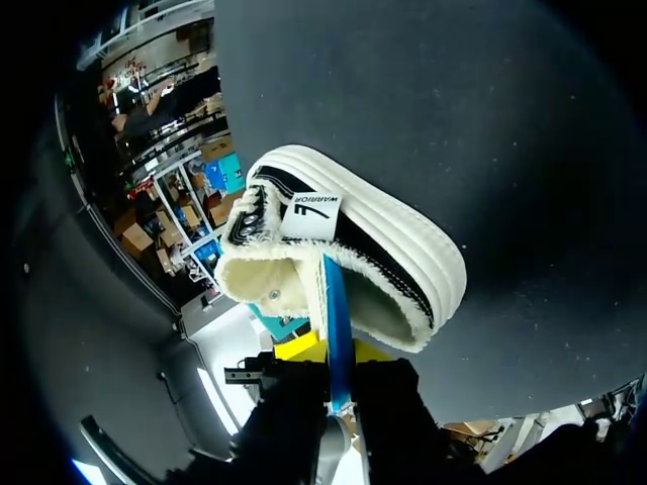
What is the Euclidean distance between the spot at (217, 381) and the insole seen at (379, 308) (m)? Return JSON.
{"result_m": 3.791}
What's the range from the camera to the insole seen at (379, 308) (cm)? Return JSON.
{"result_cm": 12.3}
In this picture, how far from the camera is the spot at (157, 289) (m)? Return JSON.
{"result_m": 2.559}
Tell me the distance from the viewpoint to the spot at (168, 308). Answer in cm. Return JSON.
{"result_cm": 282.1}
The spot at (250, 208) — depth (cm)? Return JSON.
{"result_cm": 15.6}
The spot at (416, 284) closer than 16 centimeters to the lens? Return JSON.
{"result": true}
